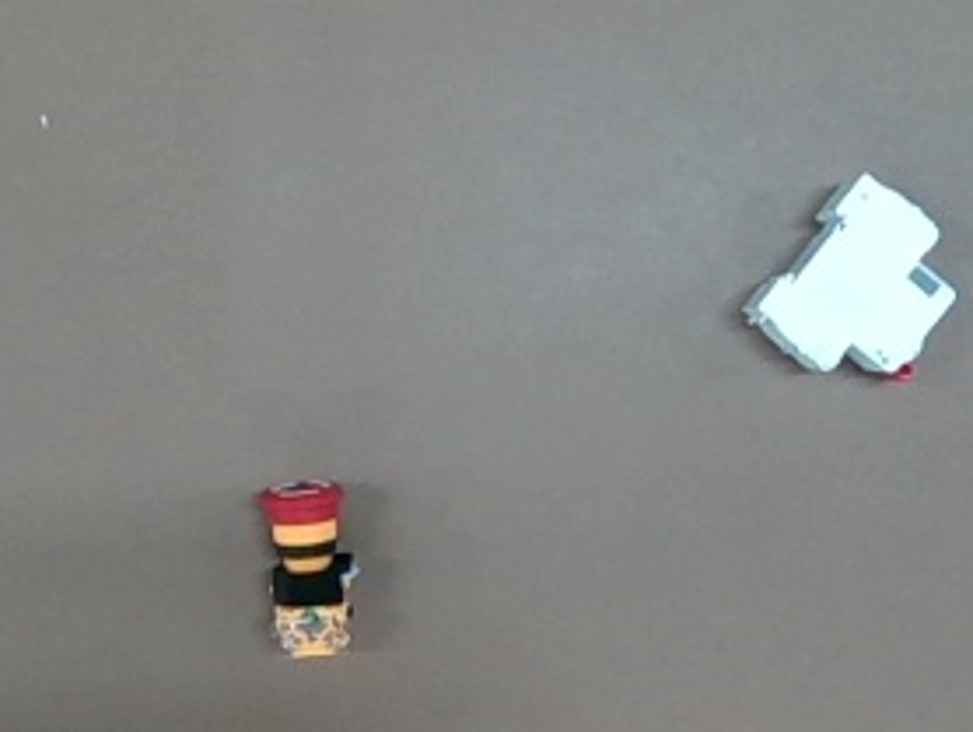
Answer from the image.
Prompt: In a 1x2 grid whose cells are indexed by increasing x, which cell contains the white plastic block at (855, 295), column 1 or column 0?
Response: column 1

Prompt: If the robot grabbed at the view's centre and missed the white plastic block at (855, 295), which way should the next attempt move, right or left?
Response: right

